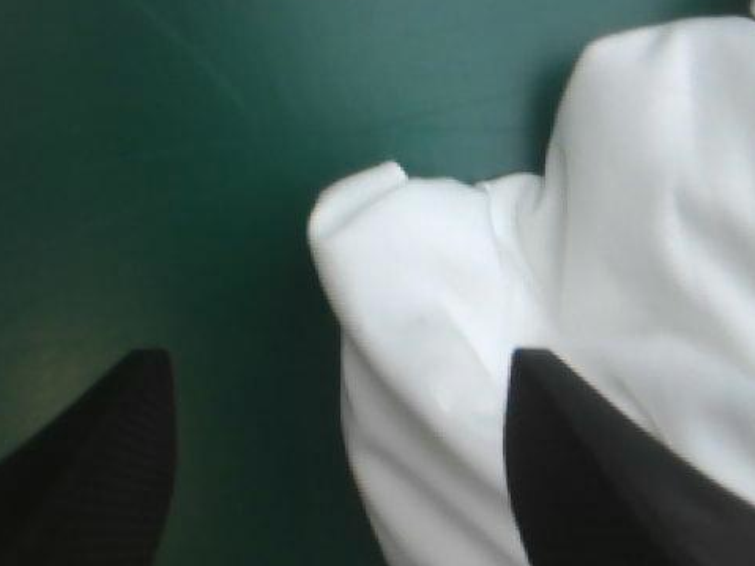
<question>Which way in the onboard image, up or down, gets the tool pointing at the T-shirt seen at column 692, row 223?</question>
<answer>Up.</answer>
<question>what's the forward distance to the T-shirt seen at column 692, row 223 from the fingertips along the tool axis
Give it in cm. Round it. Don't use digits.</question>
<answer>Five centimetres.</answer>
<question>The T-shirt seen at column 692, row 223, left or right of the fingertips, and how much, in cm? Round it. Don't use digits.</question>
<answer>Seven centimetres right.</answer>
